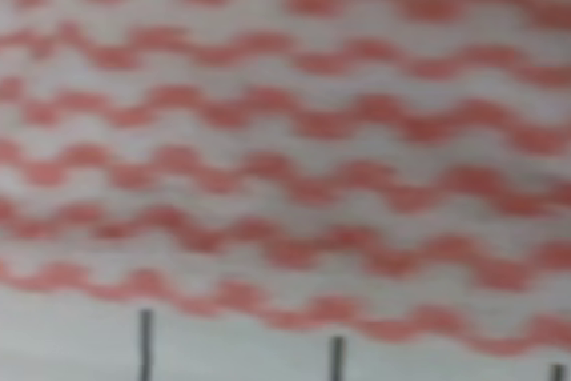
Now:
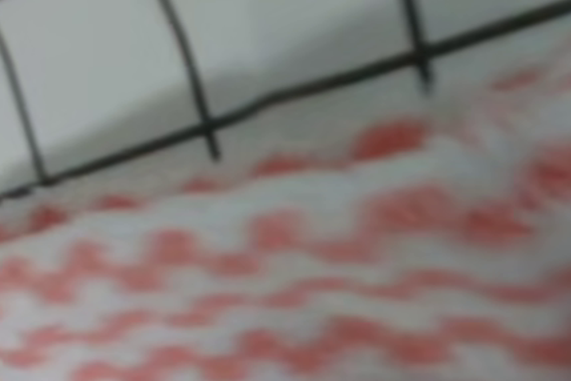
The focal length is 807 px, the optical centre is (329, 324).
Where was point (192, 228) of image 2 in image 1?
out of view
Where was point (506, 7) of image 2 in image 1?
out of view
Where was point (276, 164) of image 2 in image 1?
out of view
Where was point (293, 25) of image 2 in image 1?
out of view
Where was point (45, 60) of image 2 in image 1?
out of view
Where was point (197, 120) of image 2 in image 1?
out of view
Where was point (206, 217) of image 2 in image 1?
out of view
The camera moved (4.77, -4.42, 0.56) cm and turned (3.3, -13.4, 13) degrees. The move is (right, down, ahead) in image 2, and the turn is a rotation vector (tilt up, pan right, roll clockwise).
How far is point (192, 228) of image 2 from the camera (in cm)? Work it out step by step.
Same point in image 1: out of view, so can't triangulate
Depth by eye ≈ 16.2 cm
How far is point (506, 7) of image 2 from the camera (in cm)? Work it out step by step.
Same point in image 1: out of view, so can't triangulate
Depth by eye ≈ 14.0 cm
